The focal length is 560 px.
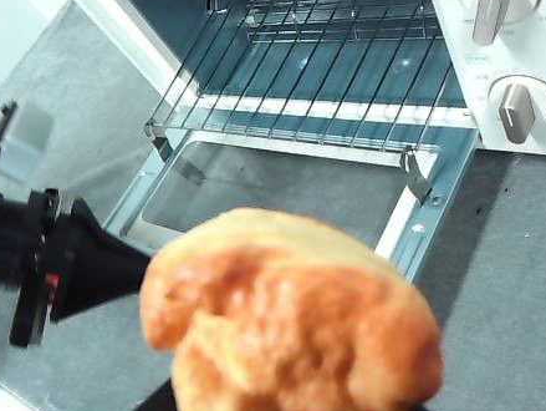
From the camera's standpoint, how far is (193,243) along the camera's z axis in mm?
91

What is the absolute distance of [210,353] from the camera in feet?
0.268

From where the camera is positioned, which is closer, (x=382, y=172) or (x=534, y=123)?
(x=534, y=123)

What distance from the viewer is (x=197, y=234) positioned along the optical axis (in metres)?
0.095

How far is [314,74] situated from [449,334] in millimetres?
267

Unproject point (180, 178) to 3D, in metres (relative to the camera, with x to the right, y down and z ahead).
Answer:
(-0.090, -0.026, 0.549)

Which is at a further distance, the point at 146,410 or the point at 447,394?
the point at 447,394

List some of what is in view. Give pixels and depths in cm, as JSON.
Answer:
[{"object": "golden-brown bread", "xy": [286, 366], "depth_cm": 7.7}]

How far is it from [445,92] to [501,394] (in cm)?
19.6

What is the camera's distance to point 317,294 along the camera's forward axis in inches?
3.13

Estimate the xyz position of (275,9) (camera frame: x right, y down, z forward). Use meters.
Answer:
(0.002, -0.189, 0.550)

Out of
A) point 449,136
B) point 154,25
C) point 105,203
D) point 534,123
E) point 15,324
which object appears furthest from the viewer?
point 105,203

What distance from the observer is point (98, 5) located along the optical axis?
1.429ft

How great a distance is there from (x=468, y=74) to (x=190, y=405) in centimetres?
28.7

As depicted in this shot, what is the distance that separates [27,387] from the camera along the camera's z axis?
483 mm

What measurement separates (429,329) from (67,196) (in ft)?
1.957

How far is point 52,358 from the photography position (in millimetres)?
489

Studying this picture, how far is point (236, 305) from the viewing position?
81 mm
